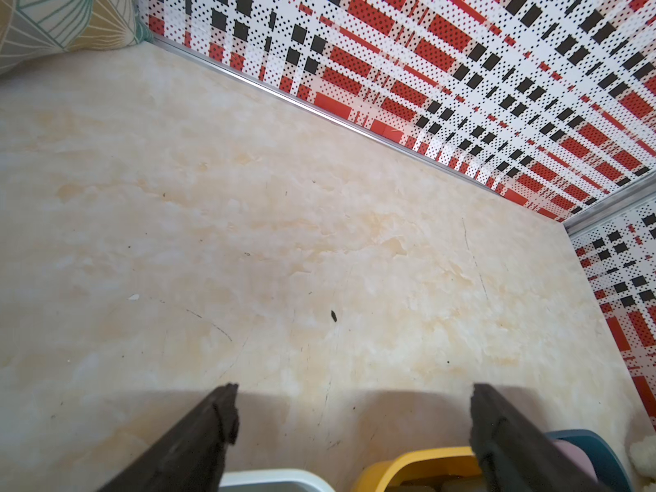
In the eye-in-hand camera, the up/down gap between the gripper's aim and the yellow tub at (392, 468) is 13.9 centimetres down.
The approach-axis offset between the TCP and the yellow tub at (392, 468) is 4.7 centimetres.
Measured sideways from the fingers, the position of the yellow tub at (392, 468) is 3.0 centimetres right.
